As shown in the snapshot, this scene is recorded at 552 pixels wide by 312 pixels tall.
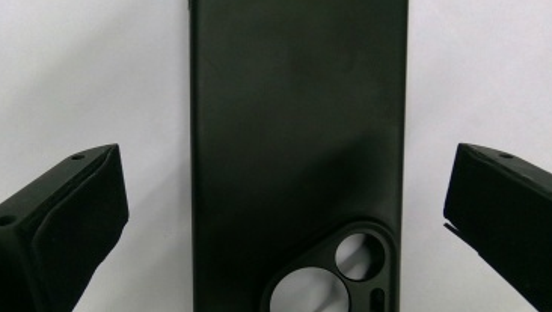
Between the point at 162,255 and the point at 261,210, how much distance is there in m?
0.044

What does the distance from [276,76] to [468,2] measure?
84 mm

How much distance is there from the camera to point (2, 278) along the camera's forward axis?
5.5 centimetres

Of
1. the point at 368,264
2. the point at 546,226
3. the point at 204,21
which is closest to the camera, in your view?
the point at 546,226

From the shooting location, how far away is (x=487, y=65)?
0.133m

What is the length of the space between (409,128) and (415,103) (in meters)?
0.010

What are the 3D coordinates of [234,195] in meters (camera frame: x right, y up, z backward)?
(-0.015, -0.014, -0.116)

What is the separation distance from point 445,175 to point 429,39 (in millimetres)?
55

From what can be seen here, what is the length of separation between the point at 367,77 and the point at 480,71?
0.170ft

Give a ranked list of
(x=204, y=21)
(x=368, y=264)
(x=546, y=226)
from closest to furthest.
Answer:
(x=546, y=226)
(x=204, y=21)
(x=368, y=264)

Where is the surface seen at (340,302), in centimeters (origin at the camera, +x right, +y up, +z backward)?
(2.6, -5.9, -13.3)

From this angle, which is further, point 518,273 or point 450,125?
point 450,125

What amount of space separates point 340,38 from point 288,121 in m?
0.035

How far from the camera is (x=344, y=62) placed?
117 millimetres

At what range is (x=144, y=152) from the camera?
0.121 metres

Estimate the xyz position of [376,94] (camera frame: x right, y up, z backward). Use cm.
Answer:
(3.6, 2.2, -11.9)

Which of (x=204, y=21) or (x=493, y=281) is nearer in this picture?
(x=204, y=21)

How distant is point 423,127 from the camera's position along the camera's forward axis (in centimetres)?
13.2

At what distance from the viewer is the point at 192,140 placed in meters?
0.115

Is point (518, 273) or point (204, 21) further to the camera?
point (204, 21)

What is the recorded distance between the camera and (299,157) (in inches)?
4.63

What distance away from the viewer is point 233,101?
114 millimetres

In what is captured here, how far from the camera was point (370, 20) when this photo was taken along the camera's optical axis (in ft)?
0.384
